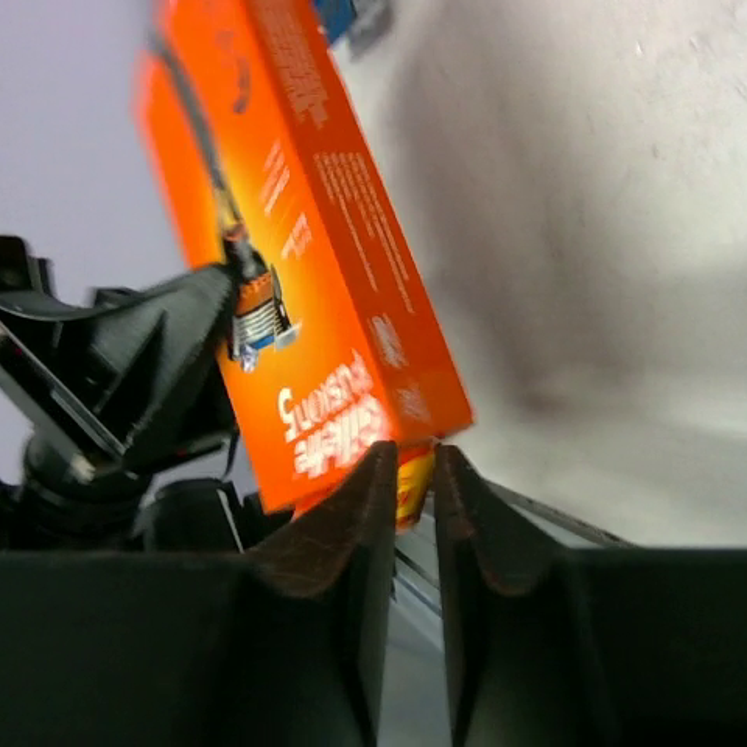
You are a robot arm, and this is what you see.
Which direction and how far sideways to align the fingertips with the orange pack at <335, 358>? Left 2.0 cm
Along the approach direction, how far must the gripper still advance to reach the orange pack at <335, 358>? Approximately 3.1 cm
